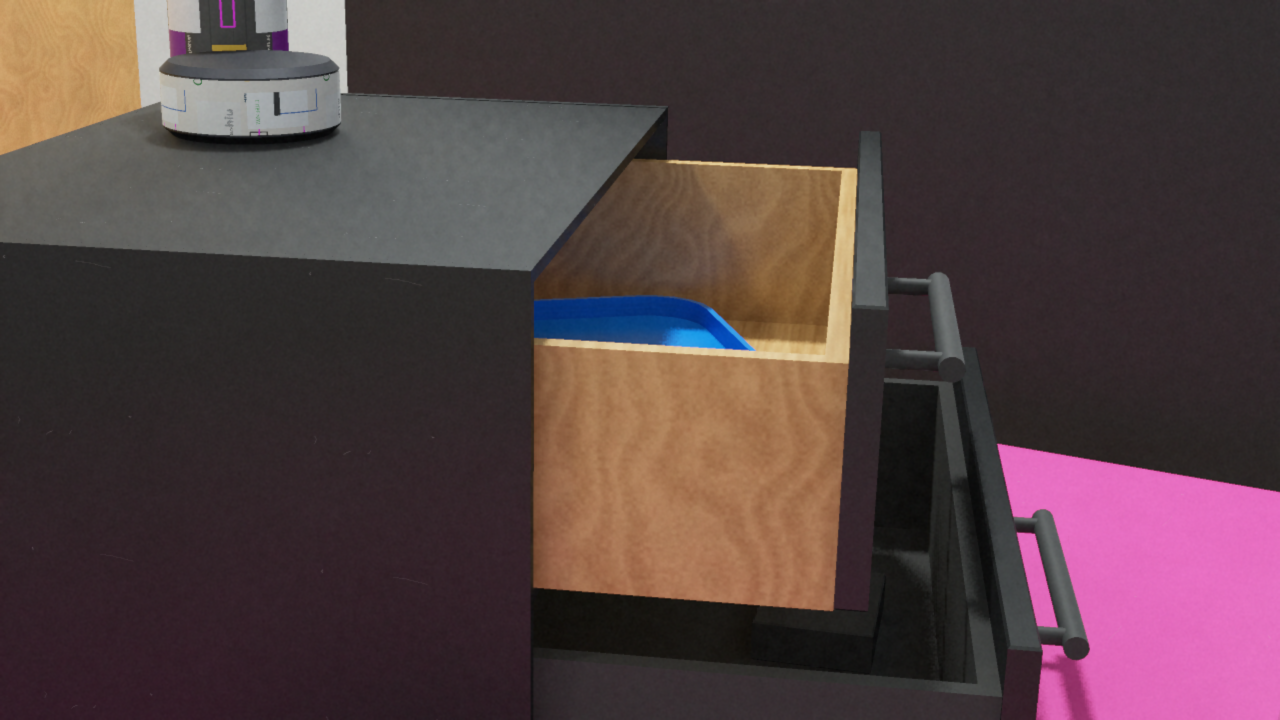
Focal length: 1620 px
From the lens, the can seen at [250, 96] is about 74.6 cm away.
Between pixel [519, 597] and pixel [634, 197], the one that comes first in depth is pixel [519, 597].
The range from the camera to pixel [769, 157] is 121.2 cm.
Comparing pixel [281, 576] and pixel [761, 195], the smaller distance from the camera belongs to pixel [281, 576].
From where the picture was taken, pixel [743, 683] is about 58.0 cm away.
